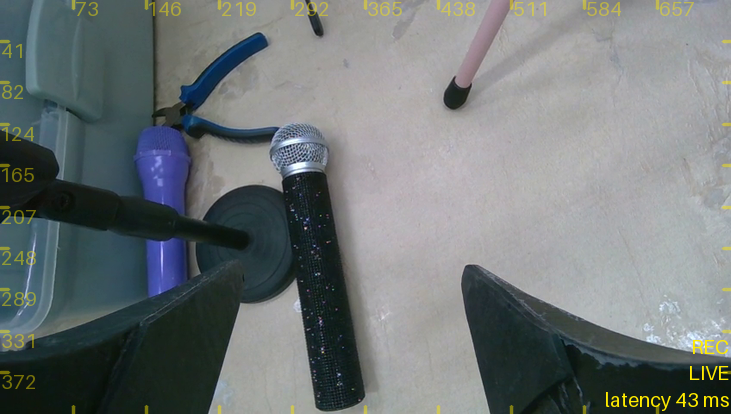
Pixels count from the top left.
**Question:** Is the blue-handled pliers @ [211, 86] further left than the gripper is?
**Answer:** yes

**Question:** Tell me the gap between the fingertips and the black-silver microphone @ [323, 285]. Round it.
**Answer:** 15 cm

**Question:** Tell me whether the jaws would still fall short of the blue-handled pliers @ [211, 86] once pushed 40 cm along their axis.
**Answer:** no

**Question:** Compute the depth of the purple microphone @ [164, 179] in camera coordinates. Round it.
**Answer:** 35 cm

